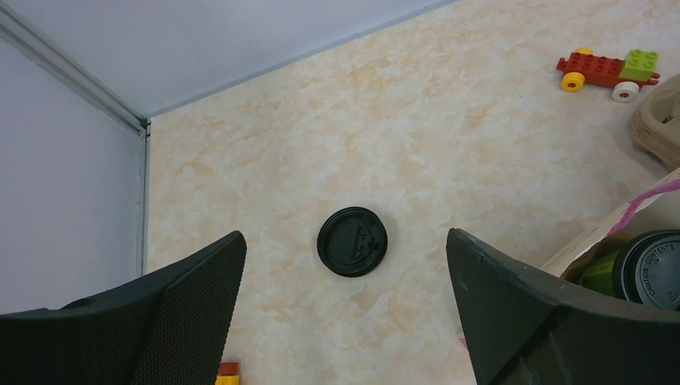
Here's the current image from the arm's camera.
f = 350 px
Question: What margin of depth does point (96, 227) have over point (633, 61)?
Answer: 4 inches

Question: which is deeper point (317, 36) or point (314, 353)
1) point (317, 36)
2) point (314, 353)
Answer: 1

Question: I need to know which of point (517, 329) and point (527, 232) is farther from the camera.
1) point (517, 329)
2) point (527, 232)
Answer: 2

